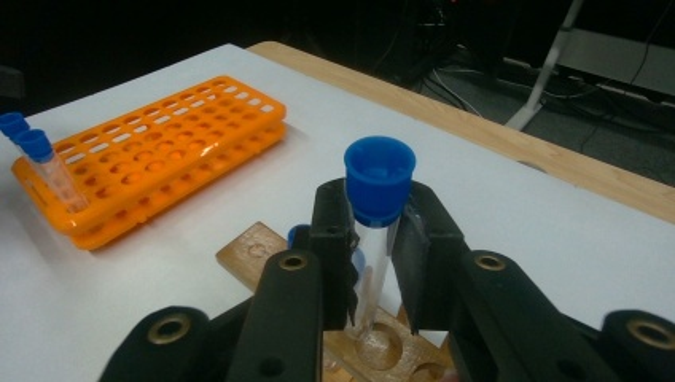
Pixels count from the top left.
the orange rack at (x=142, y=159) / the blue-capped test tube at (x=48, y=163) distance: 9.2 centimetres
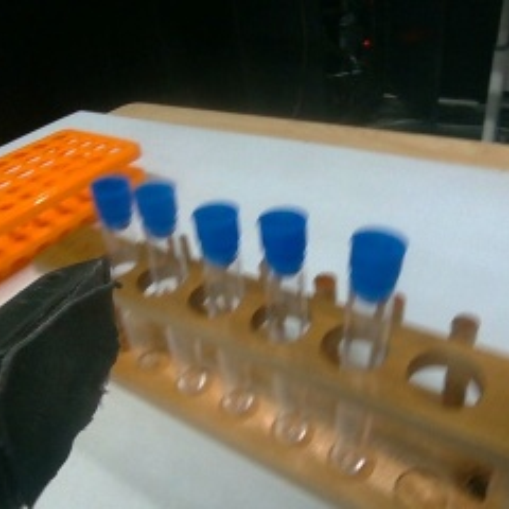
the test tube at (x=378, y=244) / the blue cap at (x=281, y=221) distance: 3.3 centimetres
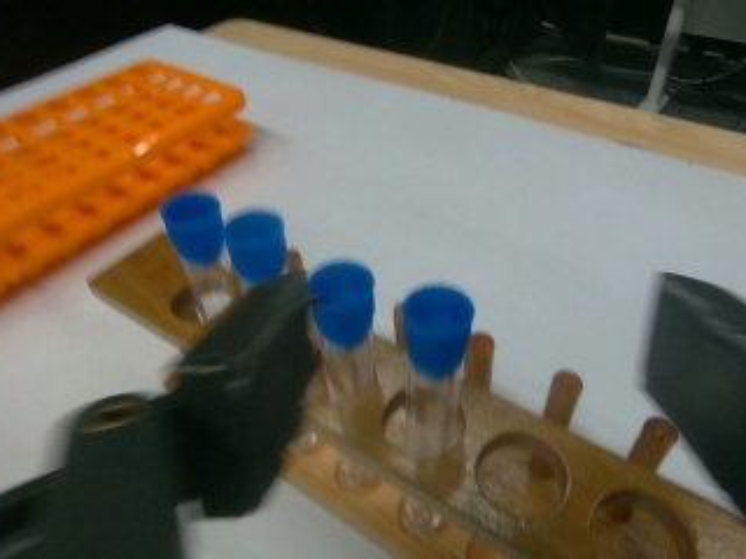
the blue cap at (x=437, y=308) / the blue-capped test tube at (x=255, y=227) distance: 5.9 centimetres
